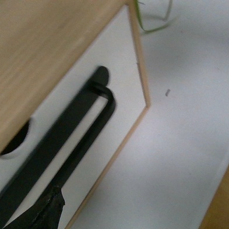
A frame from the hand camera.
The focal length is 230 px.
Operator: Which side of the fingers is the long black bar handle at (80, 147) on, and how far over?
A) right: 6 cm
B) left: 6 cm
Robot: B)
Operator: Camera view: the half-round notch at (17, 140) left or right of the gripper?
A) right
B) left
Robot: B)
